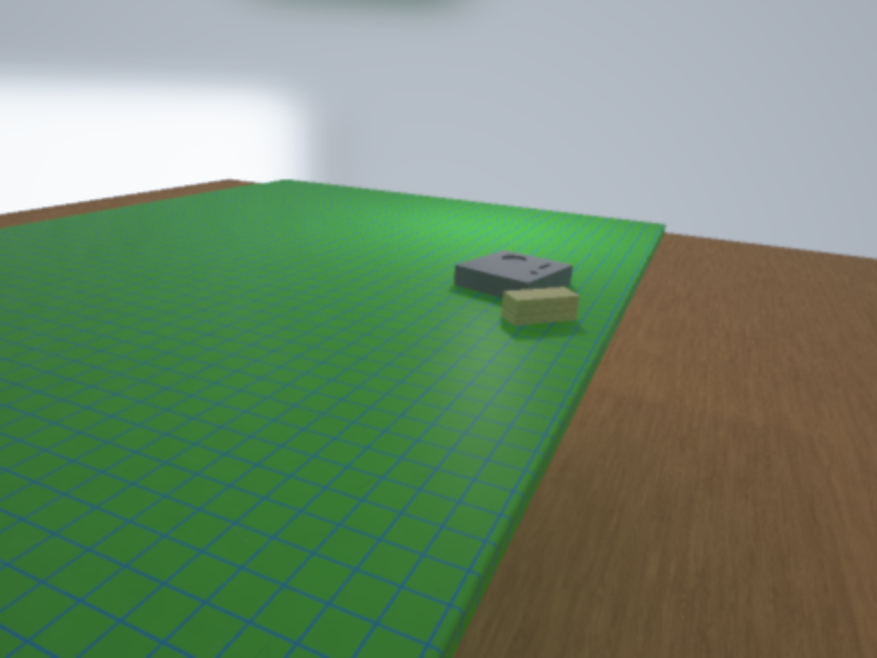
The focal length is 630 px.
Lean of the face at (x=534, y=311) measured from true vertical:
0°
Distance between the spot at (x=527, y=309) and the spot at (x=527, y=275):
13.0cm
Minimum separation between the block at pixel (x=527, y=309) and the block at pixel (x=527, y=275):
3.7cm
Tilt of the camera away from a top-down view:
69°
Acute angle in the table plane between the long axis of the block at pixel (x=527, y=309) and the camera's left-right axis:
21°
